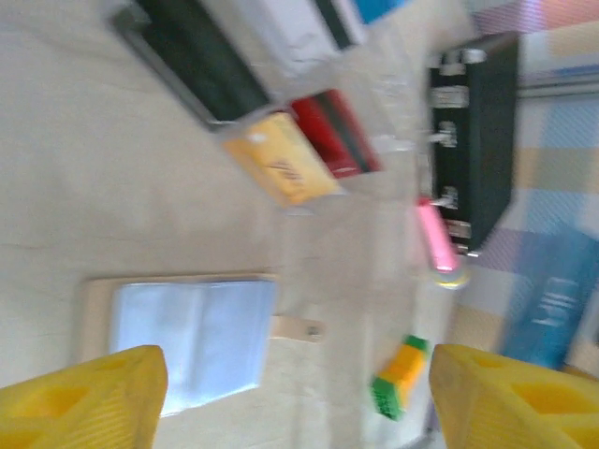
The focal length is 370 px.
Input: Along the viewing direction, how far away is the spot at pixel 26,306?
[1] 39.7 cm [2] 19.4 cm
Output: 2
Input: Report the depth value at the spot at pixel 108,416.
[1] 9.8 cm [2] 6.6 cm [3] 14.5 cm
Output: 2
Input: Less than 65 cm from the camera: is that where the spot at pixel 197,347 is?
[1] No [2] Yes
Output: 2
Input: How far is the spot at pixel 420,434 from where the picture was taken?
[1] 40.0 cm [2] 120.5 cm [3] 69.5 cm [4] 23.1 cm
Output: 3
